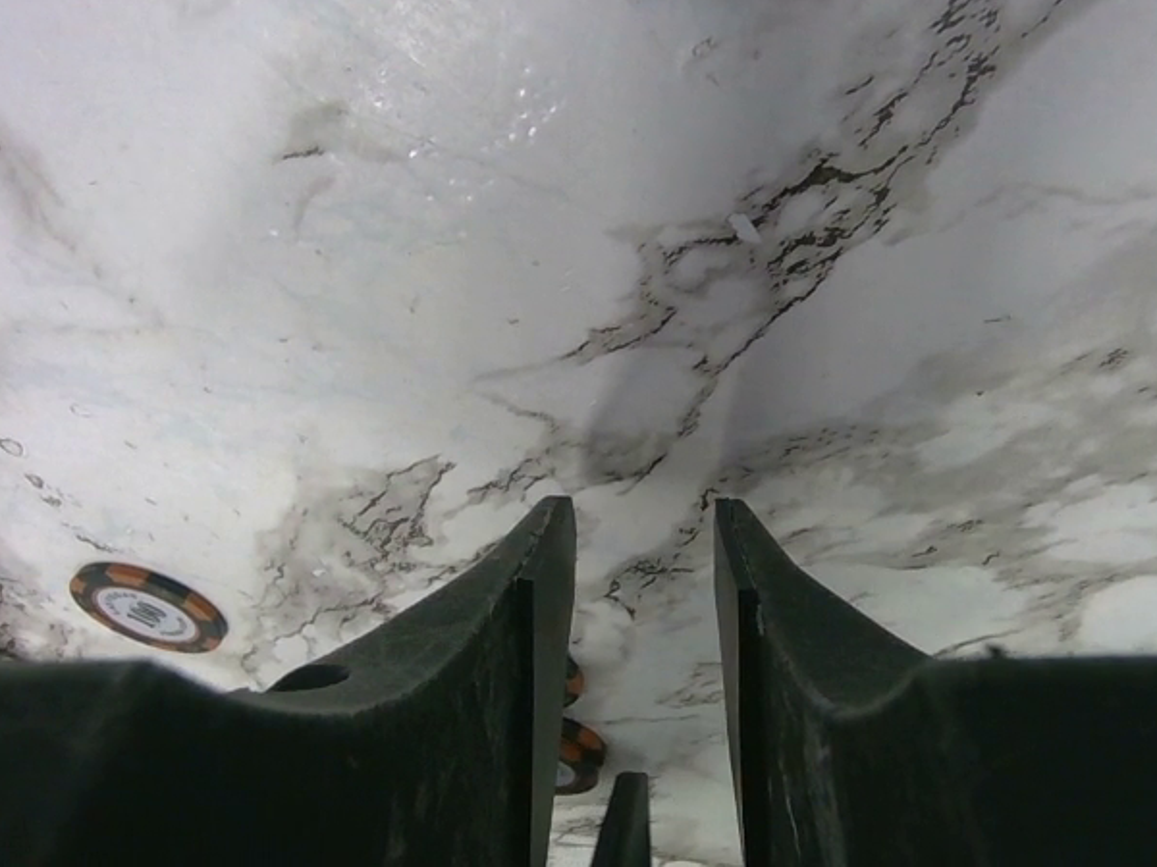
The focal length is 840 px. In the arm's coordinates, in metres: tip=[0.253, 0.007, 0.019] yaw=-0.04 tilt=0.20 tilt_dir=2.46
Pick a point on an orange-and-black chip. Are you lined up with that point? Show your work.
Orange-and-black chip: at (135, 602)
Where the gripper would land: (657, 476)
Offset right in the image ≈ -0.140 m
Offset up in the image ≈ -0.068 m
Image right, in the arm's axes = (cos(yaw), sin(yaw)) = (cos(-0.04), sin(-0.04)) = (0.999, -0.040)
Image up, in the arm's axes = (-sin(yaw), cos(yaw)) = (0.040, 0.999)
Move = offset right × image right + offset up × image up = -0.140 × (0.999, -0.040) + (-0.068) × (0.040, 0.999) = (-0.143, -0.062) m
Target = tip + move = (0.253, 0.007) + (-0.143, -0.062) = (0.110, -0.055) m
Length of the move = √((-0.143)² + (-0.062)²) = 0.156 m
Lined up (within 0.02 m)? 0.156 ≥ 0.02, so no
